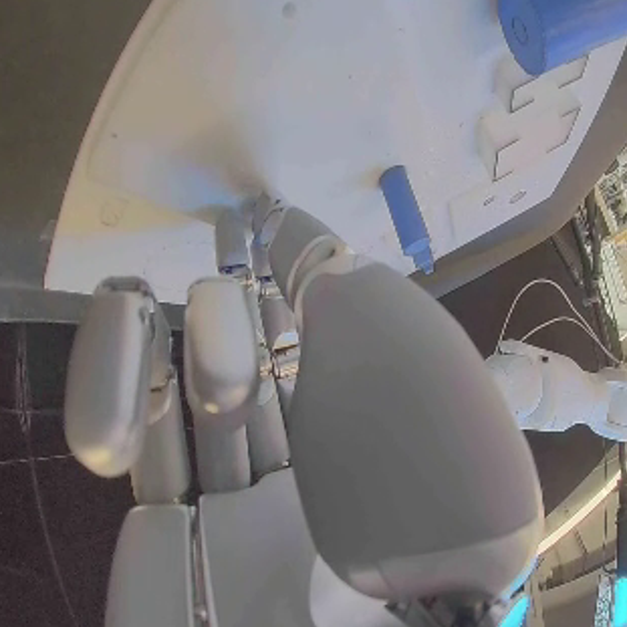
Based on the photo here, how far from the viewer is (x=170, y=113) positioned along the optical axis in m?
0.085

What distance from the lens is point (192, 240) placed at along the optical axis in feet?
0.553

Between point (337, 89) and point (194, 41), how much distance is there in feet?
0.201

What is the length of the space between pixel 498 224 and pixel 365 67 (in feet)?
1.083

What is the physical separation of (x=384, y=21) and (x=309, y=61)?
0.032m

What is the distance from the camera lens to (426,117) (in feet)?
0.414

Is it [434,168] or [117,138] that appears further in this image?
[434,168]

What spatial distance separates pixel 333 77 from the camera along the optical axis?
9.6cm

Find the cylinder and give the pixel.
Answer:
(567, 9)

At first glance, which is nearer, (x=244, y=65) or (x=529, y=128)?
(x=244, y=65)

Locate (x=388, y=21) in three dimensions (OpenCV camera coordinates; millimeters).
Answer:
(26, -89, 77)

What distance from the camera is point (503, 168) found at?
0.491 feet

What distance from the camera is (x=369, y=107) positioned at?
0.114m

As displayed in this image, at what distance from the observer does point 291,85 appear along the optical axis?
0.093 meters

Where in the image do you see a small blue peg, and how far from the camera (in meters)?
(404, 212), 0.137 meters

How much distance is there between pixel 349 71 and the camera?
0.095m

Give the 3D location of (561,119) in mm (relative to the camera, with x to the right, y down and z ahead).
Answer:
(162, -102, 114)

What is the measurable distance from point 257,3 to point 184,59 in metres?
0.028
